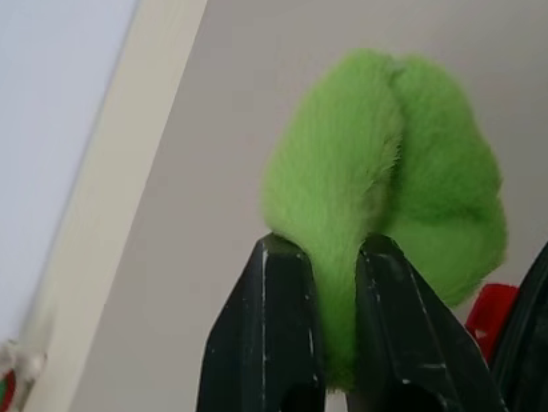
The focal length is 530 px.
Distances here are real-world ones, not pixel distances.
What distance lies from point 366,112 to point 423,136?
0.043 ft

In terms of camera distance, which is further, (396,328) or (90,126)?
(90,126)

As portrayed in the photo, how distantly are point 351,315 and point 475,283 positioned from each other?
0.119ft

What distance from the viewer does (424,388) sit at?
0.061 m

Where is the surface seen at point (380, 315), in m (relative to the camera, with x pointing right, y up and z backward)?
(0.014, -0.015, -0.069)

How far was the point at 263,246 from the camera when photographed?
0.084 meters

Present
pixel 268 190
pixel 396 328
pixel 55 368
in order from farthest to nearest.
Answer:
pixel 55 368
pixel 268 190
pixel 396 328

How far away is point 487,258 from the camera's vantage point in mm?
101

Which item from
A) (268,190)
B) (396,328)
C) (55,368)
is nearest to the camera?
(396,328)

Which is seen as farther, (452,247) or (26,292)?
(26,292)

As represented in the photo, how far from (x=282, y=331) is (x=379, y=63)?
0.058 metres

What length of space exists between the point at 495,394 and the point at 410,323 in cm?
1.3

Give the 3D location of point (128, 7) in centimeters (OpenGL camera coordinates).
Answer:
(-18.4, 25.2, -65.8)

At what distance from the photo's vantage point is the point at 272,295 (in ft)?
0.236

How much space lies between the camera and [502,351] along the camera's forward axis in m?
0.114

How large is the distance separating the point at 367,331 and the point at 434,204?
3.8 cm

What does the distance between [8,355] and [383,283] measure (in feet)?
1.687

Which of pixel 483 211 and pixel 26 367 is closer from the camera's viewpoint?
pixel 483 211

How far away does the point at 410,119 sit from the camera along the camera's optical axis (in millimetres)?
97

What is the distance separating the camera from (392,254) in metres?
0.083

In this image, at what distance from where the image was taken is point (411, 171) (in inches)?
3.84

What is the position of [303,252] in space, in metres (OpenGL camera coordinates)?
(0.005, -0.007, -0.083)

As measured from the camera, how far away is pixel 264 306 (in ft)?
0.230
